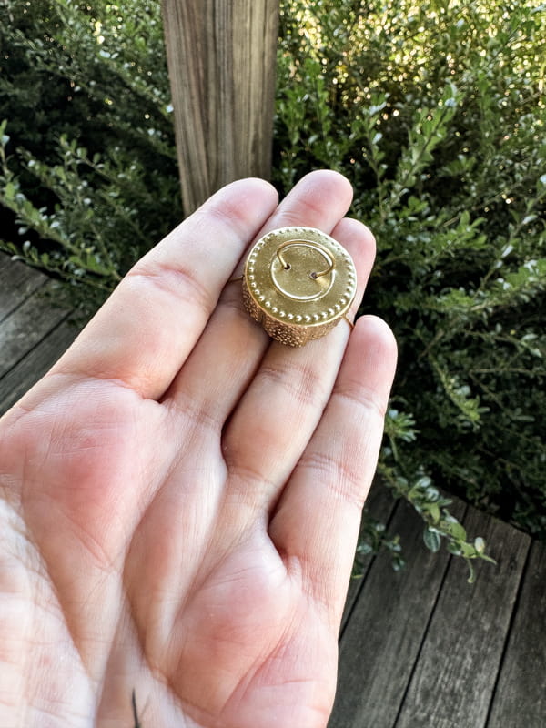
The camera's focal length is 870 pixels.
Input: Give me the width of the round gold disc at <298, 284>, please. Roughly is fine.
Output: It's about 23 mm across.
